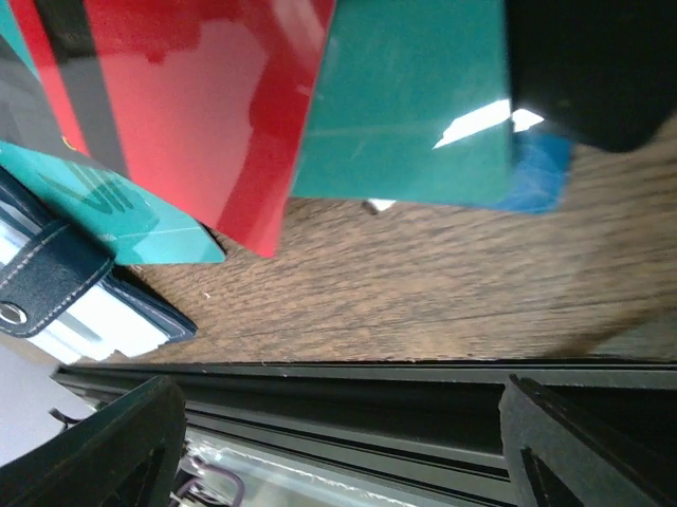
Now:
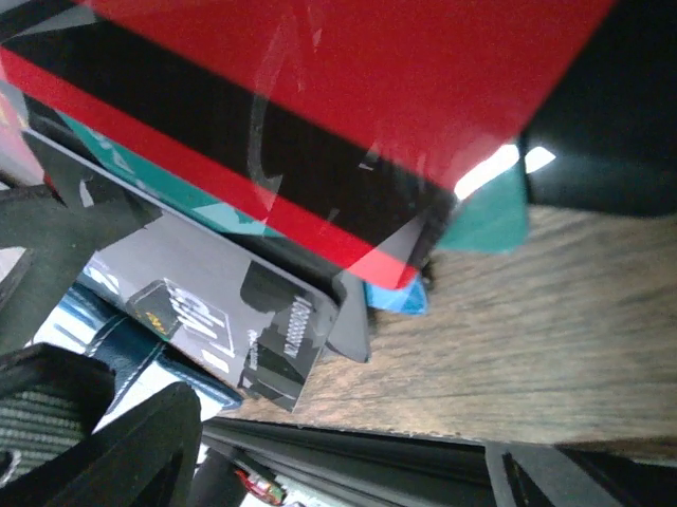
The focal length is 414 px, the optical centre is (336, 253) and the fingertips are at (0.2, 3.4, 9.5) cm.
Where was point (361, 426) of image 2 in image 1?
[352, 357]
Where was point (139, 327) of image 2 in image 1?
[83, 236]
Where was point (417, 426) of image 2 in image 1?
[426, 350]
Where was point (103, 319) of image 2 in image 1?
[38, 224]
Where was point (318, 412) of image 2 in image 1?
[302, 345]
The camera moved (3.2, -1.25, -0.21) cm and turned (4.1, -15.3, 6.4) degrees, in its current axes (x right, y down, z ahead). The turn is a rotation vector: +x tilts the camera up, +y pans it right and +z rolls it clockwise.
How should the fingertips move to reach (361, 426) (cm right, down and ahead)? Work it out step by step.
Match in image 1: (352, 357)
Lens distortion: small
Without the rotation = (352, 357) rotated by (-4.1, 15.3, -6.4) degrees = (483, 387)
Parallax in x = 483 - 361 = 122 px
Pixels from centre = 483 - 336 = 147 px
Depth = (focal length × move right - pixels from centre × move ahead) / parallax = (414 × 3.2 - 147 × (-0.21)) / 122 = (1324.8 - (-30.87)) / 122 = 1355.67 / 122 = 11.1 cm
Right of the camera = (x - centre x) × depth / focal length = (361 - 336) × 11.1 / 414 = 0.7 cm
Down from the camera = (y - centre y) × depth / focal length = (426 - 253) × 11.1 / 414 = 4.6 cm
From the fingertips = (right, down, depth) - fingertips = (0.7, 4.6, 11.1) - (0.2, 3.4, 9.5) = (0.5, 1.2, 1.6) cm
Between the fingers? maybe
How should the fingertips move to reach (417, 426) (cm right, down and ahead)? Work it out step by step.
Match in image 1: (426, 350)
Lens distortion: small
Without the rotation = (426, 350) rotated by (-4.1, 15.3, -6.4) degrees = (569, 375)
Parallax in x = 569 - 417 = 152 px
Pixels from centre = 569 - 336 = 233 px
Depth = (focal length × move right - pixels from centre × move ahead) / parallax = (414 × 3.2 - 233 × (-0.21)) / 152 = (1324.8 - (-48.93)) / 152 = 1373.73 / 152 = 9.0 cm
Right of the camera = (x - centre x) × depth / focal length = (417 - 336) × 9.0 / 414 = 1.8 cm
Down from the camera = (y - centre y) × depth / focal length = (426 - 253) × 9.0 / 414 = 3.8 cm
From the fingertips = (right, down, depth) - fingertips = (1.8, 3.8, 9.0) - (0.2, 3.4, 9.5) = (1.6, 0.4, -0.5) cm
Between the fingers? yes
